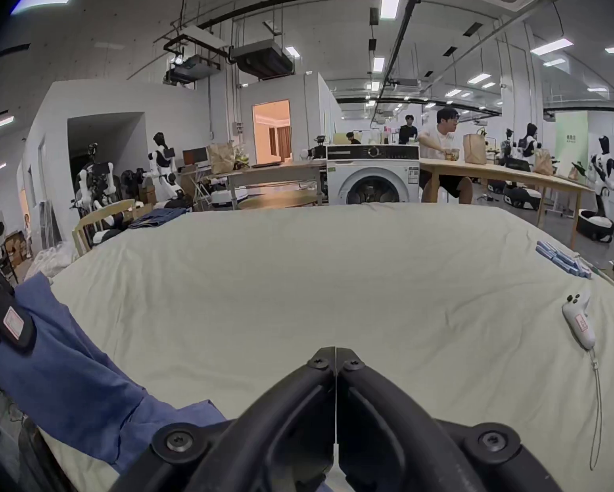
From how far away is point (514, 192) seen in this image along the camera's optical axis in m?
2.635

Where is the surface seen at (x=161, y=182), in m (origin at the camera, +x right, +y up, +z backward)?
(-2.544, 1.087, -3.339)

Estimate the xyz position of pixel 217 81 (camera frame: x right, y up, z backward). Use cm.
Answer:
(-260.3, 445.3, -486.4)

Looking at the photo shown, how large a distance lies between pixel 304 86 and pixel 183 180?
3974 mm

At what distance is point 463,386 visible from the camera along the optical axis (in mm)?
181

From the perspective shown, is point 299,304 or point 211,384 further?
point 299,304

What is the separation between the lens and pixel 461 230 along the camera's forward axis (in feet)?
1.966

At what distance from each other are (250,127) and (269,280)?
22.017 feet

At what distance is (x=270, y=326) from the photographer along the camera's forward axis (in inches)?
12.96

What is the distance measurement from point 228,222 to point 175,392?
74.8 centimetres

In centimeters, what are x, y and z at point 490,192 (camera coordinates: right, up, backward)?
(375.9, 115.0, -355.6)

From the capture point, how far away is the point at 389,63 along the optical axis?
5.163m

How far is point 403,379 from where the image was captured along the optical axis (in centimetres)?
21.4

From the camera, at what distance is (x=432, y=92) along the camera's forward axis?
5.937 m

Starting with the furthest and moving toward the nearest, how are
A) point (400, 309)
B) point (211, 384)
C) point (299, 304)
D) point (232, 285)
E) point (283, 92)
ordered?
point (283, 92) → point (232, 285) → point (299, 304) → point (400, 309) → point (211, 384)

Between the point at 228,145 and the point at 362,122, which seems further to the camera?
the point at 362,122

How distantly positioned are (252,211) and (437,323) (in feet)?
3.057

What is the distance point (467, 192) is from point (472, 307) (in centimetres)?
201.2

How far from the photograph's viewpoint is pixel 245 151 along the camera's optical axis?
20.198ft

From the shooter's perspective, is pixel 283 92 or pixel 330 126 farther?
pixel 330 126

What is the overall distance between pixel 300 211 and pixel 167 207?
10.894ft

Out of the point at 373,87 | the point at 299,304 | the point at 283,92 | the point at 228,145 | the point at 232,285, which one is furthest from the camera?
the point at 373,87

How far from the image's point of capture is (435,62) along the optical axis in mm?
5421
